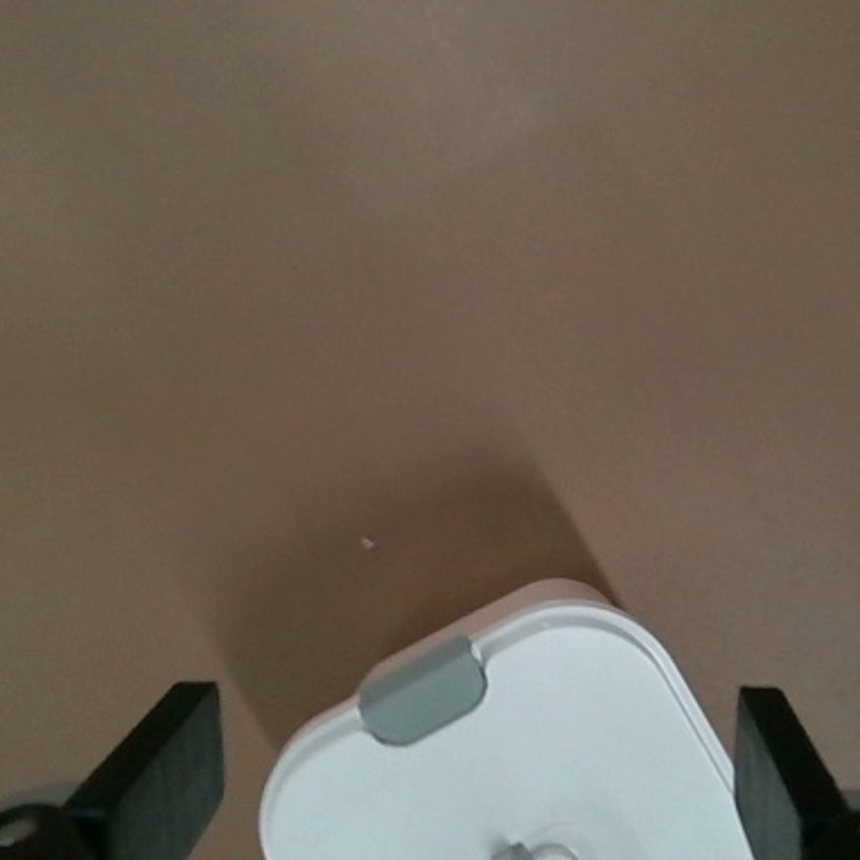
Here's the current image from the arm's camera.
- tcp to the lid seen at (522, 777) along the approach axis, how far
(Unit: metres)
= 0.279
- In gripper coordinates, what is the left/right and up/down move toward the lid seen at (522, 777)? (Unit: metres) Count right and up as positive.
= [0.004, -0.159]
